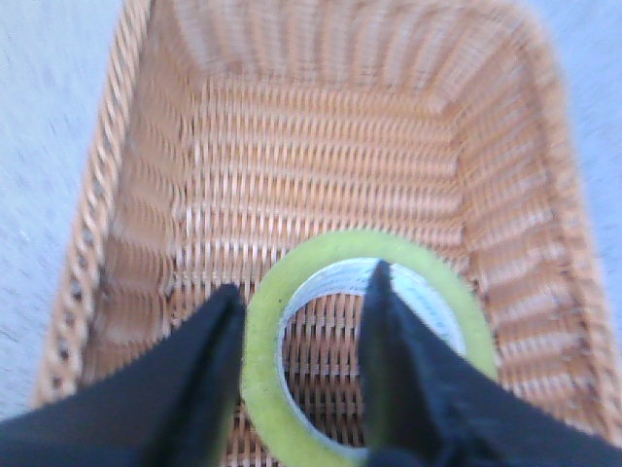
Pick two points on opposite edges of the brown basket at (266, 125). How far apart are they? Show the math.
True span ~ 24.3 cm
Edges: (84, 189), (585, 224)
Span in pixels = sqrt((585 - 84)**2 + (224 - 189)**2) = 502 px
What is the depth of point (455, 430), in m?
0.066
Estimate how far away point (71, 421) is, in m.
0.060
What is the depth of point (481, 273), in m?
0.275
